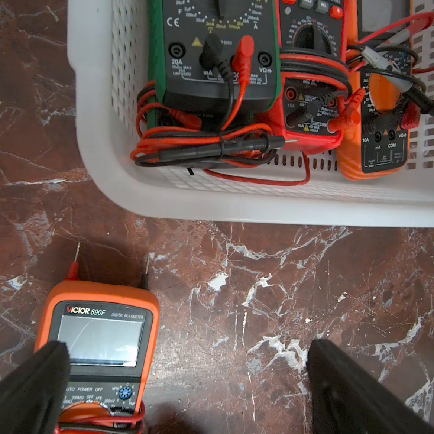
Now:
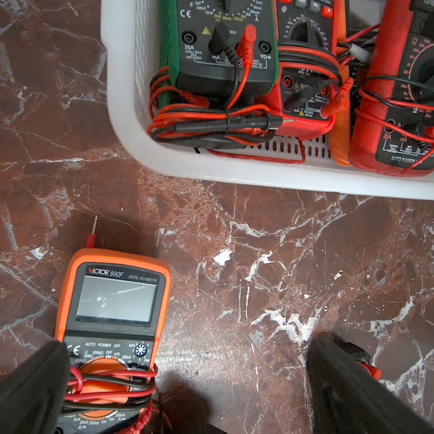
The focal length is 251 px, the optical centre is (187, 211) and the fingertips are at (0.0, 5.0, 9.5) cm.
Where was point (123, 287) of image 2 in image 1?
[105, 326]
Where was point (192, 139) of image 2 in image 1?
[183, 163]
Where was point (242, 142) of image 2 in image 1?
[239, 165]
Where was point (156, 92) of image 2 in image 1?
[144, 108]
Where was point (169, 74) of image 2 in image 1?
[156, 90]
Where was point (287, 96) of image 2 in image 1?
[290, 109]
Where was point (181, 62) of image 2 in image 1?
[168, 79]
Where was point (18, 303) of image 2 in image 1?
out of view
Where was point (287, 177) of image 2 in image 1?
[286, 209]
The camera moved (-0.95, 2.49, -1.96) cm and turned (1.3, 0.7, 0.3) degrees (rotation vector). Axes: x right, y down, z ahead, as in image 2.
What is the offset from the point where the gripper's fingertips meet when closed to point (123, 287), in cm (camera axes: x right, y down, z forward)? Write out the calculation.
In image 1: (105, 326)
Lens distortion: small
With the camera's turn undone = (105, 326) rotated by (-1.3, -0.7, -0.3) degrees = (101, 334)
Parallax in y = 334 - 287 = 47 px
Pixels from centre = 334 - 211 = 123 px
Depth = (focal length * move down - pixels from centre * move ahead) / parallax = (251 * 2.49 - 123 * (-1.96)) / 47 = (624.99 - (-241.08)) / 47 = 866.07 / 47 = 18.4 cm
Right of the camera ≈ -4.7 cm
Down from the camera ≈ 5.2 cm
From the fingertips = (right, down, depth) - fingertips = (-4.7, 5.2, 18.4) - (0.0, 5.0, 9.5) = (-4.7, 0.2, 8.9) cm
Between the fingers? no
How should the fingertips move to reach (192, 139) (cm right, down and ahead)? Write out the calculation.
In image 1: (183, 163)
Lens distortion: small
With the camera's turn undone = (183, 163) rotated by (-1.3, -0.7, -0.3) degrees = (180, 169)
Parallax in y = 169 - 139 = 30 px
Pixels from centre = 169 - 211 = -42 px
Depth = (focal length * move down - pixels from centre * move ahead) / parallax = (251 * 2.49 - (-42) * (-1.96)) / 30 = (624.99 - 82.32) / 30 = 542.67 / 30 = 18.1 cm
Right of the camera ≈ 0.3 cm
Down from the camera ≈ -4.8 cm
From the fingertips = (right, down, depth) - fingertips = (0.3, -4.8, 18.1) - (0.0, 5.0, 9.5) = (0.3, -9.8, 8.6) cm
Between the fingers? no
